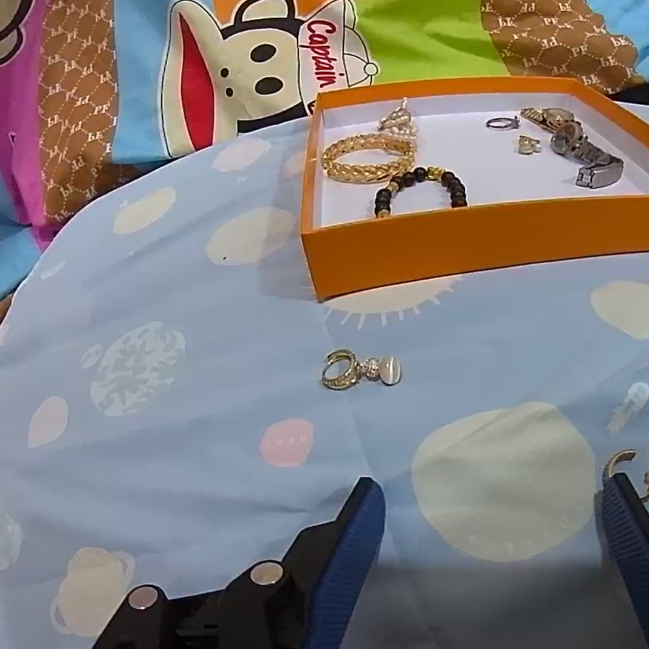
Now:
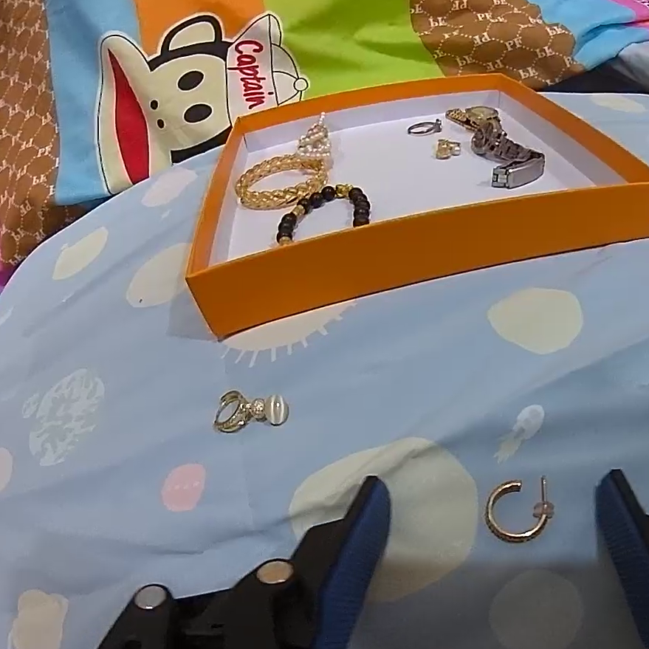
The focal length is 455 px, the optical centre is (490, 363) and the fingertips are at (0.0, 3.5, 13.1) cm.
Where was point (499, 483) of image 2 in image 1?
[615, 450]
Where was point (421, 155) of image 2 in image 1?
[503, 148]
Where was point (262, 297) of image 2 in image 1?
[369, 263]
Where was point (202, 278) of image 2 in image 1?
[314, 237]
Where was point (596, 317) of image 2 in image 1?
out of view
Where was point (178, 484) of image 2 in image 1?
[280, 440]
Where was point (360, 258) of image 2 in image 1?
[465, 236]
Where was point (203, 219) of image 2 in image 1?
[305, 182]
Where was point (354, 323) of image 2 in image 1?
[462, 296]
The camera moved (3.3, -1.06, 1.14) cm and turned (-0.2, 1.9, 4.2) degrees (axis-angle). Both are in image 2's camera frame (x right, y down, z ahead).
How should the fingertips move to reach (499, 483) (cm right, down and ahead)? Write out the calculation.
In image 1: (615, 450)
Lens distortion: small
With the camera's turn undone = (615, 450) rotated by (0.2, -1.9, -4.2) degrees = (605, 439)
Shift in x = 605 - 499 = 106 px
Pixels from centre = 605 - 490 = 115 px
Depth = (focal length * move right - pixels from centre * move ahead) / shift = (455 * 3.3 - 115 * 1.14) / 106 = (1501.5 - 131.1) / 106 = 1370.4 / 106 = 12.9 cm
Right of the camera = (x - centre x) * depth / focal length = (499 - 490) * 12.9 / 455 = 0.3 cm
Down from the camera = (y - centre y) * depth / focal length = (483 - 363) * 12.9 / 455 = 3.4 cm
Offset = (right, down, depth) - fingertips = (0.3, 3.4, 12.9) - (0.0, 3.5, 13.1) = (0.3, -0.1, -0.2) cm
Would the fingertips close on that exact spot? yes
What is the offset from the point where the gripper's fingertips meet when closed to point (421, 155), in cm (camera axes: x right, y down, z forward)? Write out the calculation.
In image 1: (503, 148)
Lens distortion: too large to triangulate
Depth by eye ~ 26.4 cm
Right of the camera ~ -4.4 cm
Down from the camera ~ -13.2 cm
Offset = (right, down, depth) - fingertips = (-4.4, -13.2, 26.4) - (0.0, 3.5, 13.1) = (-4.4, -16.7, 13.3) cm
Would the fingertips close on that exact spot? no
